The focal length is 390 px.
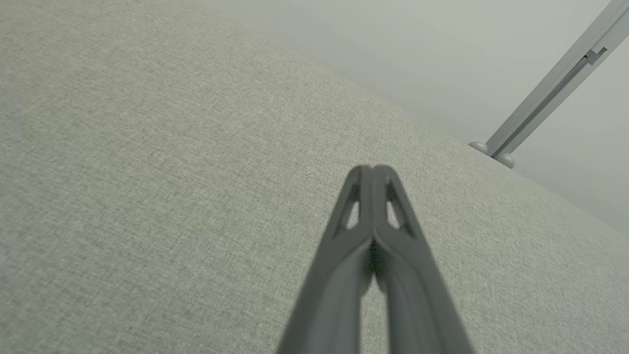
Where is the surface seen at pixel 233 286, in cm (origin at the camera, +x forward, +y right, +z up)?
(22.6, -4.2, -5.9)

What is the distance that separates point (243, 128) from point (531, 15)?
54.0 cm

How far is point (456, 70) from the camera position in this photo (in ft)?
2.22

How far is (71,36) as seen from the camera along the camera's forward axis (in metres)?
0.33

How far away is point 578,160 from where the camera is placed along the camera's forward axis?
0.72m

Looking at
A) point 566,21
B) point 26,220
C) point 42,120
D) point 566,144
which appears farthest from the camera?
point 566,144

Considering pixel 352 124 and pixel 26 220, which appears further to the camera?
pixel 352 124

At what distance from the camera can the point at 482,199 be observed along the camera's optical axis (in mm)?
369

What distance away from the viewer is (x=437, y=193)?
1.138 ft

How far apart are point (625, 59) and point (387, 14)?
422 millimetres

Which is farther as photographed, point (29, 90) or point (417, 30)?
point (417, 30)

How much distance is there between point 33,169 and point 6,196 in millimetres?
20

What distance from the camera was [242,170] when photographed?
285mm

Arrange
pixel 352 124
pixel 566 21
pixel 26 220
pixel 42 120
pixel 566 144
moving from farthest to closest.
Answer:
pixel 566 144
pixel 566 21
pixel 352 124
pixel 42 120
pixel 26 220

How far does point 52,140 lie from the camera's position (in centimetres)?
25.0

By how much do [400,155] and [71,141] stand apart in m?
0.25

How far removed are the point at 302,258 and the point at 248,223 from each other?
39 mm

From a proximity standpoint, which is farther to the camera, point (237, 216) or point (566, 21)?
point (566, 21)

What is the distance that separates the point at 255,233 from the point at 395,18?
0.54 metres

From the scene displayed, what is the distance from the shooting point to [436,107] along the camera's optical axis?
2.412 feet

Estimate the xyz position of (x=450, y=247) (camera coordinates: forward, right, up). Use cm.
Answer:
(29.9, 10.7, -5.6)

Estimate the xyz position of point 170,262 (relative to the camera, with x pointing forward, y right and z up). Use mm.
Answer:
(224, -73, -44)

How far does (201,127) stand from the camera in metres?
0.30
